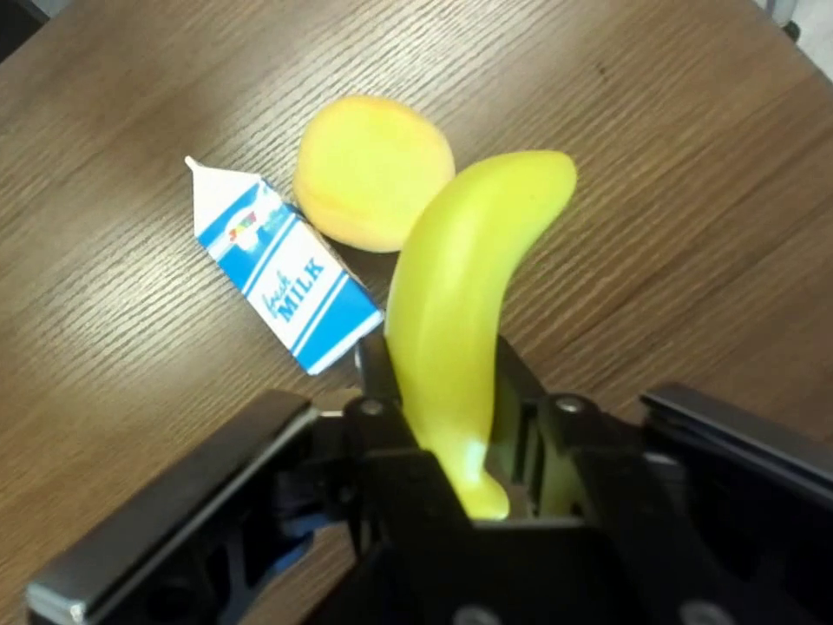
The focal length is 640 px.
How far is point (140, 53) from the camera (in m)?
0.319
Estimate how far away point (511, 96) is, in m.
0.298
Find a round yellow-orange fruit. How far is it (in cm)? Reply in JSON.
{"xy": [375, 159], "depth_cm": 24.3}
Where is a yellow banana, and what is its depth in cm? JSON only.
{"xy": [483, 222], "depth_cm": 15.8}
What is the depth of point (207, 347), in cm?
31.0
